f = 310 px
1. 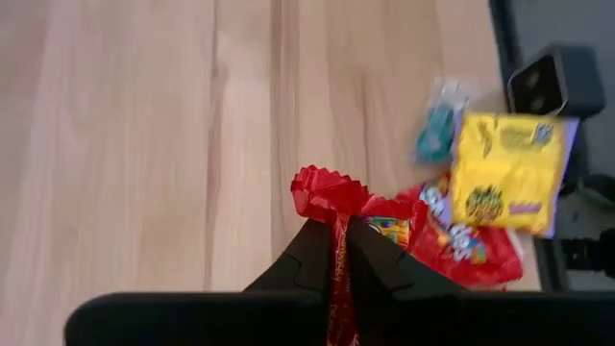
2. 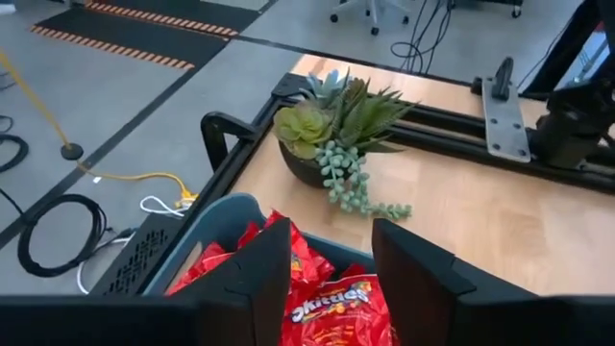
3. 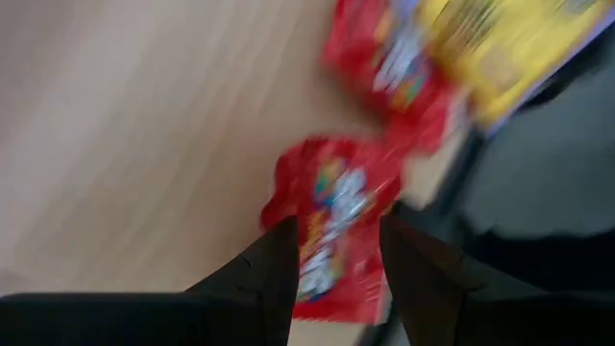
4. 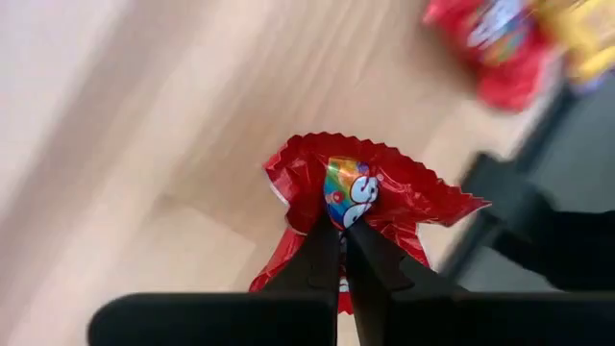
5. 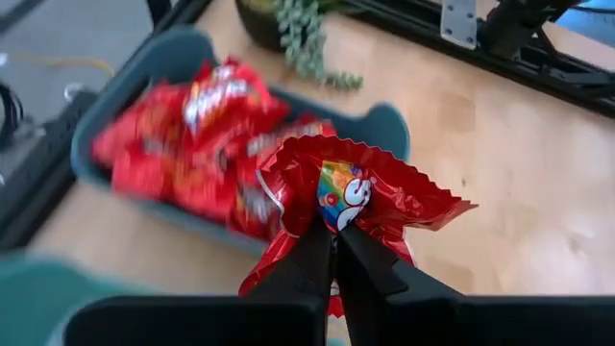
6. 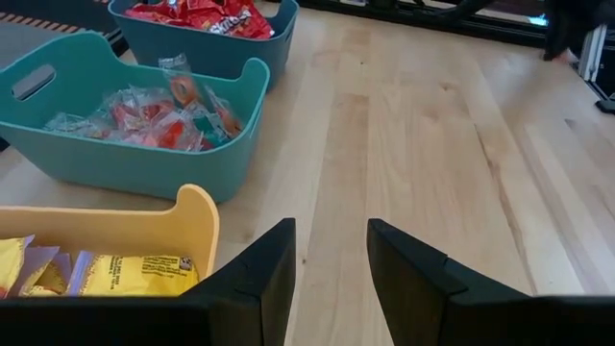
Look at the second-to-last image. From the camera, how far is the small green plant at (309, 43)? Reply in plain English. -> Around 30.9 centimetres.
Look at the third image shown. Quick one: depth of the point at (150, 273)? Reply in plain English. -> About 11.9 centimetres.
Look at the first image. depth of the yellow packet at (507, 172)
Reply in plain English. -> Roughly 20.4 centimetres from the viewpoint.
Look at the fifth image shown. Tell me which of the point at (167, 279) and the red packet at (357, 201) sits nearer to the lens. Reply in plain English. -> The red packet at (357, 201), by the look of it.
